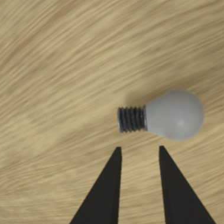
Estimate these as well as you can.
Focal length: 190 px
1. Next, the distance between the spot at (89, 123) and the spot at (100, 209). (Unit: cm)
13.5
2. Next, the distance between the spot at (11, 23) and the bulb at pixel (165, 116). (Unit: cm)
18.0
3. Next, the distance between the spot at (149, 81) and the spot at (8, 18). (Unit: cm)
16.3
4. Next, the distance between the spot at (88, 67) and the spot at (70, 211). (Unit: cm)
30.5
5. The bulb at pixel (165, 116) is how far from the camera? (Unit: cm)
15.2
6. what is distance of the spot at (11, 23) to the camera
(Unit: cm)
16.7
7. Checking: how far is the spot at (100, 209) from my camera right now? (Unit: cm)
9.1
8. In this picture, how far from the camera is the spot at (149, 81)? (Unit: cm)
18.1
